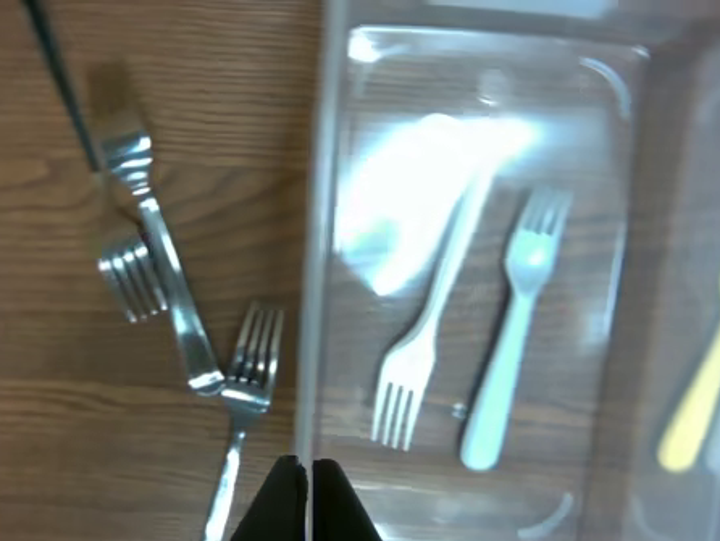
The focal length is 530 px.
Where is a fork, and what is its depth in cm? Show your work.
Position in the image: (536, 236)
Endpoints: (473, 469), (549, 187)
Span in the image = sqrt((549 - 473)^2 + (469 - 187)^2) = 292 px
True span: about 16.6 cm
Distance = focal length * true span / span in the image = 530 * 16.6 / 292 = 30.1 cm
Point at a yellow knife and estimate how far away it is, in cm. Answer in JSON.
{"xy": [690, 422], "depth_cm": 30.2}
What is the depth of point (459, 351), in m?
0.298
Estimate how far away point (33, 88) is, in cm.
27.7
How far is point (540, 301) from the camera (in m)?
0.295
